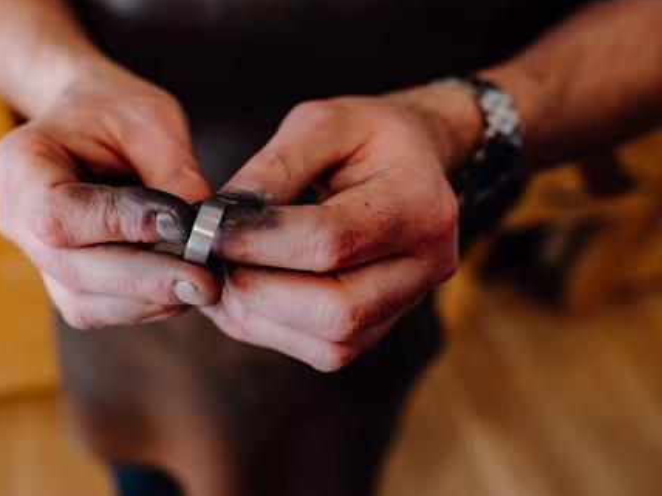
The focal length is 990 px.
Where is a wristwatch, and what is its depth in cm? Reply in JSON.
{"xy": [492, 142], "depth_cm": 37.3}
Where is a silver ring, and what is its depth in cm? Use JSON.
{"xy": [204, 231], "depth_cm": 29.1}
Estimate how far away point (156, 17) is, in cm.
38.0
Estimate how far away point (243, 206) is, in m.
0.298
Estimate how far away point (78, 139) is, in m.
0.327
